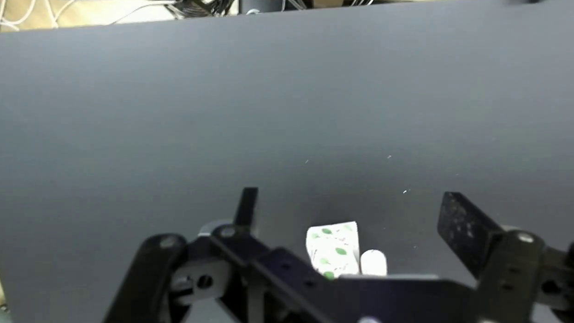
> Measure how far the surface at 196,294 and the surface at 184,306 are from each other. In centimetres, please. Leave out the unit.
0.5
> distance from camera to the surface at 402,194? In centimetres, please. Leave out the unit.
50.8
> Find the depth of the surface at 85,158. In centimetres, please. Leave out the unit.
54.4
> Is the surface at 196,294 or is the surface at 65,39 the farther one from the camera?
surface at 65,39
